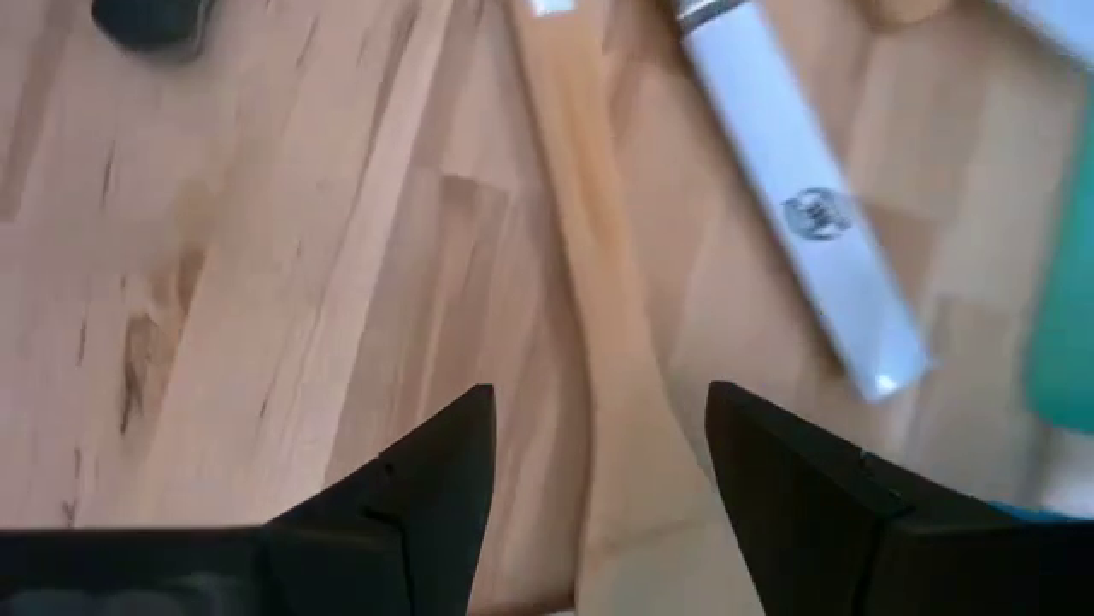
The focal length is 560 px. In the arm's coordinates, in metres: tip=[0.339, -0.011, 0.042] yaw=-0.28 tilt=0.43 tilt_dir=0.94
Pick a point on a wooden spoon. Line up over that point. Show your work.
Wooden spoon: pixel (602, 358)
Going straight down, the gripper lands at: (564, 379)
Gap right in the image: about 0.012 m
Gap up in the image: about 0.006 m
Image right, in the arm's axes = (cos(yaw), sin(yaw)) = (cos(-0.28), sin(-0.28)) = (0.961, -0.276)
Image up, in the arm's axes = (-sin(yaw), cos(yaw)) = (0.276, 0.961)
Move = gap right * image right + gap up * image up = 0.012 * (0.961, -0.276) + 0.006 * (0.276, 0.961) = (0.013, 0.002) m
Target = tip + move = (0.339, -0.011) + (0.013, 0.002) = (0.352, -0.009) m
Length of the move = sqrt(0.013^2 + 0.002^2) = 0.013 m
Lined up to begin with (within 0.02 m)? 0.013 < 0.02, so yes
